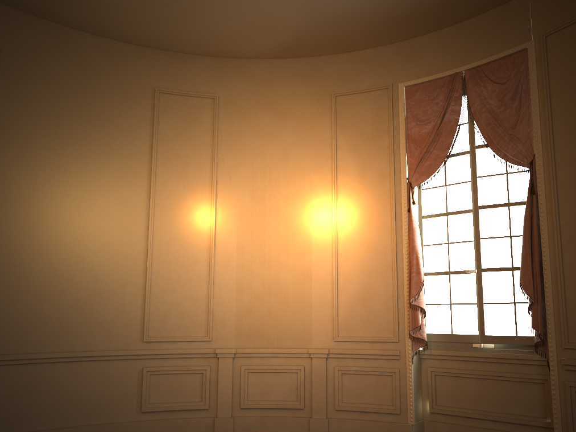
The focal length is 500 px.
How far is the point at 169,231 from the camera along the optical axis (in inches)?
221

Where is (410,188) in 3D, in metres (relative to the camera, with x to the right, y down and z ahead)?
(1.30, -0.29, 5.31)

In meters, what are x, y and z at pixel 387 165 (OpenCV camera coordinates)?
(1.09, -0.54, 5.49)

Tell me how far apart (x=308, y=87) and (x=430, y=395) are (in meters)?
3.68

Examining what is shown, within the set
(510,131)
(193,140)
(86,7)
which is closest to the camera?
(510,131)

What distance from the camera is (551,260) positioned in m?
4.25

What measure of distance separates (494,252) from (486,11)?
242cm

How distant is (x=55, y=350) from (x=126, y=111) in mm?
2615

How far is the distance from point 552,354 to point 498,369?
65 centimetres

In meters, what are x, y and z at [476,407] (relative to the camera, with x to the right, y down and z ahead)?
(1.83, 1.85, 4.74)

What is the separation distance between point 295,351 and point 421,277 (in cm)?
156

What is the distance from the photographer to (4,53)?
16.8 feet

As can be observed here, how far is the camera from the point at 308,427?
5.21 meters

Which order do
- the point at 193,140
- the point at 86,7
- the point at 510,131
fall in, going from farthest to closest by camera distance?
the point at 193,140, the point at 86,7, the point at 510,131

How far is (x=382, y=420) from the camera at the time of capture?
5017 mm

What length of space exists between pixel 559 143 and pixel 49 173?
4.84 metres

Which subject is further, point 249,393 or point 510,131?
point 249,393

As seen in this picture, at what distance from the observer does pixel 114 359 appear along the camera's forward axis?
516cm

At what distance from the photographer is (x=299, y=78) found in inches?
237

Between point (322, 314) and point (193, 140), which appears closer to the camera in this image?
point (322, 314)

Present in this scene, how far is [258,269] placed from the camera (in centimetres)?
563

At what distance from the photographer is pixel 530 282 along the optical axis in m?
4.28

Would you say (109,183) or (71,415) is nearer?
(71,415)
